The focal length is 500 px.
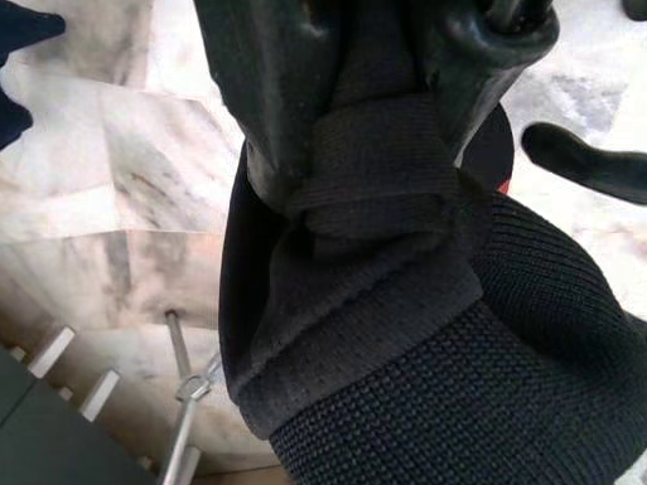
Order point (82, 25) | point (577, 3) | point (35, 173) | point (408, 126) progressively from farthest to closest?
point (35, 173), point (82, 25), point (577, 3), point (408, 126)

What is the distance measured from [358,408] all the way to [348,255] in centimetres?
1.9

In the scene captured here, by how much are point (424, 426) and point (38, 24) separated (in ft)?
3.13

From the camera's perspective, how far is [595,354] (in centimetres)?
7.3

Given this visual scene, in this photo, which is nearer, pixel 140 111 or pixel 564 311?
pixel 564 311

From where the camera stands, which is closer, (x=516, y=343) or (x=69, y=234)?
(x=516, y=343)

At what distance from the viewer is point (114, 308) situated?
127.8 cm

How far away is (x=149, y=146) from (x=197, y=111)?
136mm

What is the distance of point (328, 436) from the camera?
0.206 ft

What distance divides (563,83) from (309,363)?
2.858 ft

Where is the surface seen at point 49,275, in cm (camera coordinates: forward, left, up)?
(125.3, 69.5, -8.4)

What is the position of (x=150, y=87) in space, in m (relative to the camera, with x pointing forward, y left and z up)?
(0.911, 0.317, 0.284)

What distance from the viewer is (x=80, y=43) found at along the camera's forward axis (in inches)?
34.94

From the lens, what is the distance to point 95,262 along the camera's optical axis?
3.920 feet

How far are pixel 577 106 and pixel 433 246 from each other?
0.87 metres

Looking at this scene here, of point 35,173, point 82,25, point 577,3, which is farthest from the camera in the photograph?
point 35,173

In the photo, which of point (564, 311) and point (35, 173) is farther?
point (35, 173)

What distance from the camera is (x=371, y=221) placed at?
62 mm

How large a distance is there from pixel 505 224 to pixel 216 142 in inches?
36.34

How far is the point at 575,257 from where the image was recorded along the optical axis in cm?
9.2

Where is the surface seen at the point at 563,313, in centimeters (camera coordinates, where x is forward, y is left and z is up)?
(7.9, -3.7, -1.1)

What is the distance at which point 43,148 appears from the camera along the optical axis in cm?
102.8

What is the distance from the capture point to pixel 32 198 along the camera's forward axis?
1114 mm
